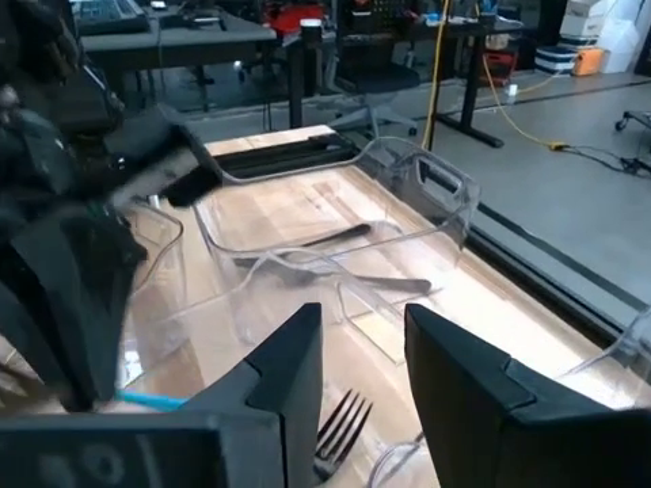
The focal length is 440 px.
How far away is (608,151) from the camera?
10.159 feet

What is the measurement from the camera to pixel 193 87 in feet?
11.893

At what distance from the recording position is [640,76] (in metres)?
4.836

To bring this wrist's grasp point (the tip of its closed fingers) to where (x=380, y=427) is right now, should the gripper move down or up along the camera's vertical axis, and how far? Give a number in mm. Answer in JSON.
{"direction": "down", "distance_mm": 114}

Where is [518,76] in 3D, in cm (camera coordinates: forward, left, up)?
(484.8, -214.7, 186.1)

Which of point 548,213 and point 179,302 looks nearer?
point 179,302

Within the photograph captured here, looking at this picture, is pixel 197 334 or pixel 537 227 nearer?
pixel 197 334

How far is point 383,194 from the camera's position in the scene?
0.617 metres

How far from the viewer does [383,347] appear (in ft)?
1.250

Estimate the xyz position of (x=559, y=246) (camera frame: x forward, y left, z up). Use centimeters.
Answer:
(211.6, -113.3, -1.0)

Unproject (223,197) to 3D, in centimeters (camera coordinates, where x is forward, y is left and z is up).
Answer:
(61.7, 14.3, 6.5)

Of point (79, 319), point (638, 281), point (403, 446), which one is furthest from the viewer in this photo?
point (638, 281)

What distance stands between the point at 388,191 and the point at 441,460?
55.0 cm

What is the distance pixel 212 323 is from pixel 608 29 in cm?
591.8

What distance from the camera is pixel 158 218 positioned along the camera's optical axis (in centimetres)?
56.1

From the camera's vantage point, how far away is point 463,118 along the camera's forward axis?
10.997 ft

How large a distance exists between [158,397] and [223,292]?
5.25 inches

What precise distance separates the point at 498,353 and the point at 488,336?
1.119 feet

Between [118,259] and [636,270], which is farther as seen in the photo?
[636,270]

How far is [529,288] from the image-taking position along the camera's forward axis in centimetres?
43.6

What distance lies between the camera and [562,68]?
187.53 inches

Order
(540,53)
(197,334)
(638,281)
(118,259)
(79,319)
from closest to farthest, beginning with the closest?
(79,319) → (118,259) → (197,334) → (638,281) → (540,53)

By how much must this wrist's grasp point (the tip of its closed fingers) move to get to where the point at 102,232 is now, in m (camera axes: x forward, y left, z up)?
(0.087, 0.111, 0.023)

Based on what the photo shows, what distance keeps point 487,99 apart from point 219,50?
3.679 m

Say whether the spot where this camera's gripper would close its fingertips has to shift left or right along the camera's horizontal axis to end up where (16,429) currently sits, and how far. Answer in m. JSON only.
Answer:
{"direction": "left", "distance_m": 0.036}

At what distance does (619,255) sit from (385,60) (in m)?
1.992

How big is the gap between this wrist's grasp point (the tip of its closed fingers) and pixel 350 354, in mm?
276
